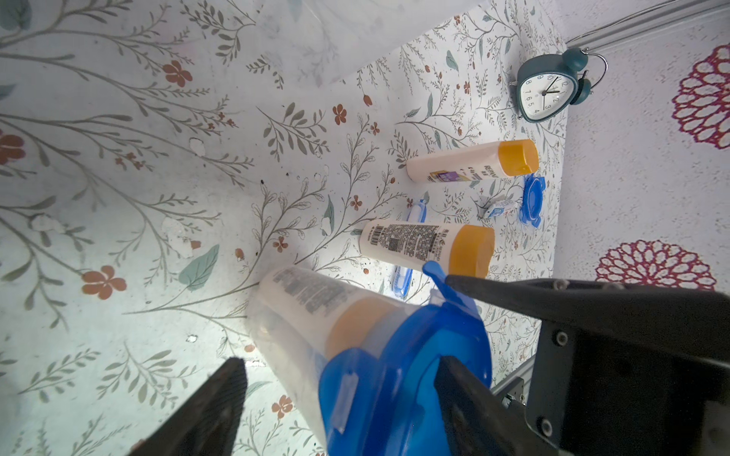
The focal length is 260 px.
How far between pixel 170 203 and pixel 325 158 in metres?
0.118

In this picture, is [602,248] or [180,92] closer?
[180,92]

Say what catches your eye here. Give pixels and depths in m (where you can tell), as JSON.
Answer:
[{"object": "small toothpaste tube", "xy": [499, 208], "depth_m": 0.408}, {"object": "clear cup", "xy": [284, 347]}, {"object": "blue tabbed lid", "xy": [399, 378], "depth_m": 0.086}, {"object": "blue toothbrush", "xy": [400, 280], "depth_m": 0.287}]

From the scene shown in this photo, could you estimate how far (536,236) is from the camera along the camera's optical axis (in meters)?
0.508

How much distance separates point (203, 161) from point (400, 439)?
0.179m

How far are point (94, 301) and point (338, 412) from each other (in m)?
0.153

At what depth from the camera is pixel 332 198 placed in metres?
0.230

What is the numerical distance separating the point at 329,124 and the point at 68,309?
20.3 cm

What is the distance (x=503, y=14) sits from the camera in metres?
0.378

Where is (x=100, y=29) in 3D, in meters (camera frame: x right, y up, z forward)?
(-0.134, 0.100, 0.138)

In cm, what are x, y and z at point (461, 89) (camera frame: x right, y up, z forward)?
(14.7, 16.5, 32.9)

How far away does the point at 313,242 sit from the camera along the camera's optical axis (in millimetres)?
222

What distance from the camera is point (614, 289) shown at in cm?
10.1

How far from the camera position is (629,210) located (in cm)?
59.3

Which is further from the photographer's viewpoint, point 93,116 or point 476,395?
point 93,116

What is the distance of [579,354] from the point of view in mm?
115

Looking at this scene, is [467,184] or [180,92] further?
[467,184]

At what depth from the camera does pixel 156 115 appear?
6.07 inches
